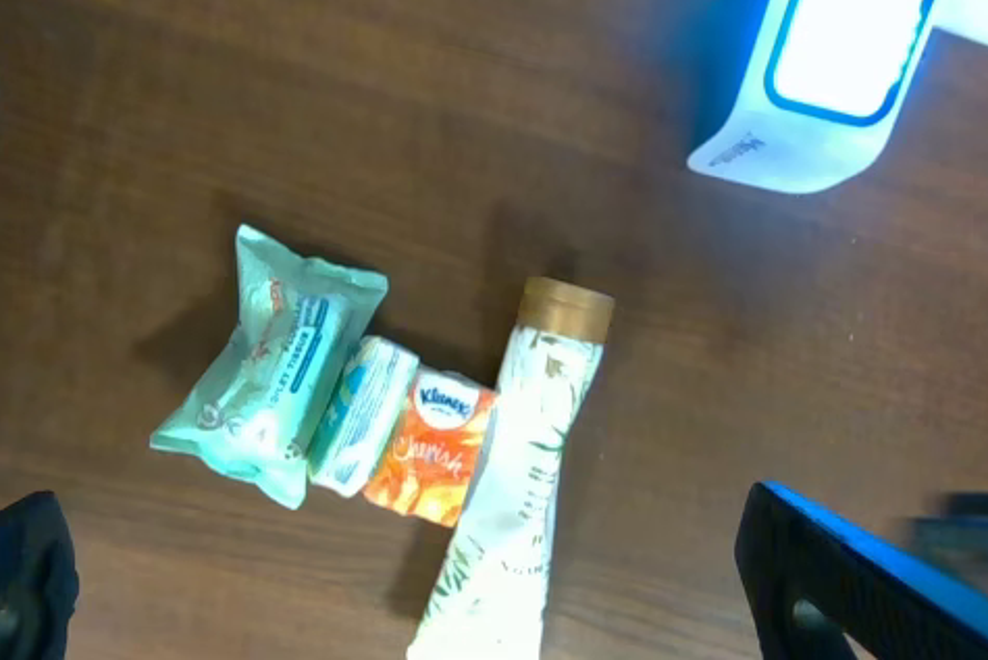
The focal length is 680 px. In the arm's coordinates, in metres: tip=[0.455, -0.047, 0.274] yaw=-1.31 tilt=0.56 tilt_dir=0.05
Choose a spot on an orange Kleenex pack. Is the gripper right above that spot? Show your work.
Orange Kleenex pack: at (429, 463)
Going straight down, the gripper lands at: (344, 400)
Error right in the picture: about 0.045 m
Error up in the picture: about -0.034 m
Picture right, in the arm's axes = (cos(yaw), sin(yaw)) = (cos(-1.31), sin(-1.31)) = (0.258, -0.966)
Picture up, in the arm's axes = (-sin(yaw), cos(yaw)) = (0.966, 0.258)
Move = error right * picture right + error up * picture up = 0.045 * (0.258, -0.966) + (-0.034) * (0.966, 0.258) = (-0.021, -0.052) m
New position = tip + move = (0.455, -0.047) + (-0.021, -0.052) = (0.434, -0.099) m
Distance to move = sqrt((-0.021)^2 + (-0.052)^2) = 0.056 m
Lined up (within 0.02 m)? 0.056 >= 0.02, so no
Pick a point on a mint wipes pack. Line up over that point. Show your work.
Mint wipes pack: at (244, 423)
Going straight down, the gripper lands at: (344, 400)
Error right in the picture: about -0.047 m
Error up in the picture: about -0.011 m
Picture right, in the arm's axes = (cos(yaw), sin(yaw)) = (cos(-1.31), sin(-1.31)) = (0.258, -0.966)
Picture up, in the arm's axes = (-sin(yaw), cos(yaw)) = (0.966, 0.258)
Move = error right * picture right + error up * picture up = -0.047 * (0.258, -0.966) + (-0.011) * (0.966, 0.258) = (-0.023, 0.043) m
New position = tip + move = (0.455, -0.047) + (-0.023, 0.043) = (0.432, -0.004) m
Distance to move = sqrt((-0.023)^2 + 0.043^2) = 0.049 m
Lined up already (within 0.02 m)? 0.049 >= 0.02, so no
